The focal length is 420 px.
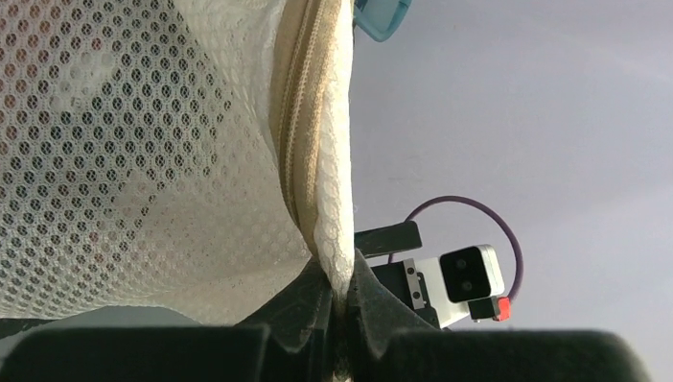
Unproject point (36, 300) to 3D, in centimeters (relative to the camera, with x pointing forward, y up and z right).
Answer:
(18.9, -5.0, -13.7)

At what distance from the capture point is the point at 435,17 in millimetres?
760

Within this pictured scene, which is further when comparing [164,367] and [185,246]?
[185,246]

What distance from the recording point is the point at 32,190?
0.177 metres

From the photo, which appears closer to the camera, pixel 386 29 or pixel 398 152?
pixel 386 29

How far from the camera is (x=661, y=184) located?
25.88 inches

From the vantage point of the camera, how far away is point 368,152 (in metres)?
0.801

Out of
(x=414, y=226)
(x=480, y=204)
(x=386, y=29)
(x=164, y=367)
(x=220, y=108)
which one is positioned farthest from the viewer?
(x=480, y=204)

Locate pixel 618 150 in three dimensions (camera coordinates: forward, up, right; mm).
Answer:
(676, 68, 472)

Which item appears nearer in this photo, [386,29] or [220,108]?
[220,108]

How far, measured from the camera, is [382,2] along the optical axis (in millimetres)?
676

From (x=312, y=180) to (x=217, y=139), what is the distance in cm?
8.9

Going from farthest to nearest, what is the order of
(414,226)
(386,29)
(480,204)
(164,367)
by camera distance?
(480,204)
(386,29)
(414,226)
(164,367)

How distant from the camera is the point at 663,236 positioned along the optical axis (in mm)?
656

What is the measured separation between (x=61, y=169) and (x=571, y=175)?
736mm

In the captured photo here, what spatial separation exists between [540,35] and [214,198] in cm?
71.7

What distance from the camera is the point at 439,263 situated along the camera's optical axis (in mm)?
347

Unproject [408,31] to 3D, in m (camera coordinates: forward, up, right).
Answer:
(0.775, 0.297, 0.135)

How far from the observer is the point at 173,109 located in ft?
0.606

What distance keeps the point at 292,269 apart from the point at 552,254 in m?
0.662

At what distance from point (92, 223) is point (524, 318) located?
730 millimetres

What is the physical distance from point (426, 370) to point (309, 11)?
9.9cm

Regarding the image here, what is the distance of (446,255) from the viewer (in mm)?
345
